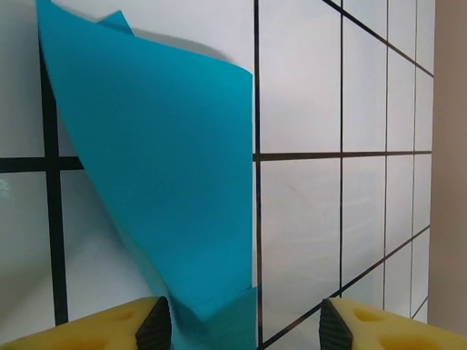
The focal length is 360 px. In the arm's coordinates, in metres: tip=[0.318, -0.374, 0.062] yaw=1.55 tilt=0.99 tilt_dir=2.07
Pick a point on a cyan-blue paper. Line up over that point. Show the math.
Cyan-blue paper: pixel (155, 113)
Where the gripper would land: (127, 278)
Error right in the image ~ 0.011 m
Error up in the image ~ 0.058 m
Image right, in the arm's axes = (cos(yaw), sin(yaw)) = (cos(1.55), sin(1.55)) = (0.021, 1.000)
Image up, in the arm's axes = (-sin(yaw), cos(yaw)) = (-1.000, 0.021)
Move = error right * image right + error up * image up = 0.011 * (0.021, 1.000) + 0.058 * (-1.000, 0.021) = (-0.058, 0.012) m
Goal = tip + move = (0.318, -0.374) + (-0.058, 0.012) = (0.260, -0.362) m
Distance to move = sqrt((-0.058)**2 + 0.012**2) = 0.059 m
Lined up before moving (within 0.02 m)? 0.059 >= 0.02, so no
